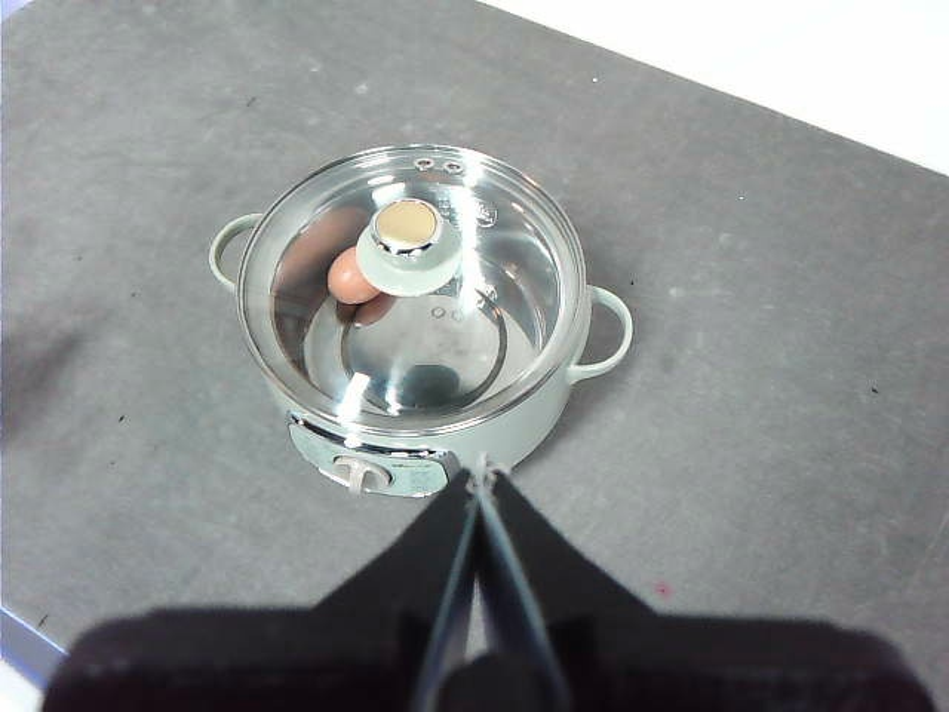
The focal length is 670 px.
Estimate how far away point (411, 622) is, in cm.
6.4
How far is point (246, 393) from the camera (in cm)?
56.5
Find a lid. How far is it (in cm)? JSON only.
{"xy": [439, 356], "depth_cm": 56.0}
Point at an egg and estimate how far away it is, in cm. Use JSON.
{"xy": [350, 288], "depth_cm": 52.2}
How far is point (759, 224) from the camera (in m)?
0.658
